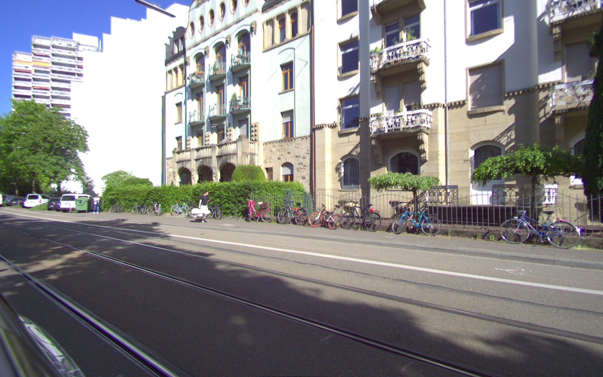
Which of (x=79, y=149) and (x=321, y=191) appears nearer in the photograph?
(x=321, y=191)

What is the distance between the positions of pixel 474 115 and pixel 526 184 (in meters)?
4.69

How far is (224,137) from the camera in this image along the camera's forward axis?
26733 mm

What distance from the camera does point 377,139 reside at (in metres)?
17.1

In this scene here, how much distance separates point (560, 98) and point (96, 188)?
60442 mm

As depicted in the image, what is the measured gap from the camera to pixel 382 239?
9.80 metres

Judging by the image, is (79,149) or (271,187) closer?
(271,187)

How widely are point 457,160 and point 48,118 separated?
1712 inches

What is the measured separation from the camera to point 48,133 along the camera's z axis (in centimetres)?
3625

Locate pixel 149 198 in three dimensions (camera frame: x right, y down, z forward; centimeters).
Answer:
(-1096, 79, 2322)

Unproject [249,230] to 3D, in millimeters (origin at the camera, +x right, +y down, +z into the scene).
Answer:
(-1953, 1707, 12853)

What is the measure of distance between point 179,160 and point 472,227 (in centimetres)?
2434

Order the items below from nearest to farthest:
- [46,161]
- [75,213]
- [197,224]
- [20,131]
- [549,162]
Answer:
[549,162], [197,224], [75,213], [46,161], [20,131]

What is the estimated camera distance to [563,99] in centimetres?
1223

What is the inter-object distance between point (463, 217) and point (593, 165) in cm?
432

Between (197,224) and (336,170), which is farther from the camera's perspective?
(336,170)

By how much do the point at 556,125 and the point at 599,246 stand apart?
21.1ft

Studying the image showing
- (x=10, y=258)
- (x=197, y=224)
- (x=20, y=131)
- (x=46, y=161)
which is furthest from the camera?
(x=20, y=131)

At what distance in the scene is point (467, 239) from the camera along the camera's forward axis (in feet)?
30.7

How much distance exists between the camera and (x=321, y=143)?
20.4 metres

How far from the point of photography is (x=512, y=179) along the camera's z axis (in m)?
14.1

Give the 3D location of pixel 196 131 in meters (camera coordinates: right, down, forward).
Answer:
(-9.47, -5.11, 29.43)

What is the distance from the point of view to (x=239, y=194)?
1664 centimetres
